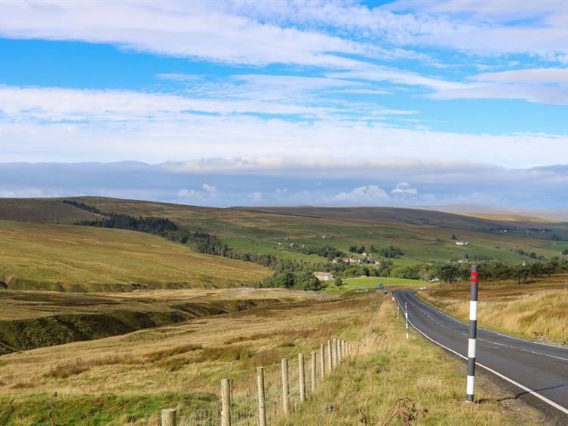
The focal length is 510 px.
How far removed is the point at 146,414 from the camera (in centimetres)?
1798

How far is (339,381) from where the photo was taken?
14559 mm

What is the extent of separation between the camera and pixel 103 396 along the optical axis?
21.2 m

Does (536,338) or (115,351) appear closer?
(536,338)

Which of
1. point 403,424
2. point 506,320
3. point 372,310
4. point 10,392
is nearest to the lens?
point 403,424

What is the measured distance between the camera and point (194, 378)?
27.9 metres

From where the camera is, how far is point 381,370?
51.9 ft

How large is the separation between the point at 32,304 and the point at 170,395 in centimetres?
6973

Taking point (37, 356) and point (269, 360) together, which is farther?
point (37, 356)

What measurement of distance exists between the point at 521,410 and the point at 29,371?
1340 inches

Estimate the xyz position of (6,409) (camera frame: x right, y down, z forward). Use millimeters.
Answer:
(-10653, 7533, 19868)

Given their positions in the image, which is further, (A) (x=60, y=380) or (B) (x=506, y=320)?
(B) (x=506, y=320)

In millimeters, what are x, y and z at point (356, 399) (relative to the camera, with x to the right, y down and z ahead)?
(1664, 4281, 11784)

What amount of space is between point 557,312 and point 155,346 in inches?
1282

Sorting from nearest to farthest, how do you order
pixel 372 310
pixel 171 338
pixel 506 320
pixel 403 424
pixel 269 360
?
pixel 403 424 → pixel 269 360 → pixel 506 320 → pixel 171 338 → pixel 372 310

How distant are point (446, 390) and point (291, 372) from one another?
36.6 feet

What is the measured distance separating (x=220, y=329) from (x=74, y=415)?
4064cm

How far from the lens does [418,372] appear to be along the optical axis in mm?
14966

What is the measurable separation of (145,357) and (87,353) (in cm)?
1220

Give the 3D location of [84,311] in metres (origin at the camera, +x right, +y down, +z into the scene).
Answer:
(-29.57, 14.64, 76.44)

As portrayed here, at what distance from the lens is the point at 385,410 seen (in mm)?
10185

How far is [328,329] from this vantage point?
43.1m

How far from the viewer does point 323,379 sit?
1502cm
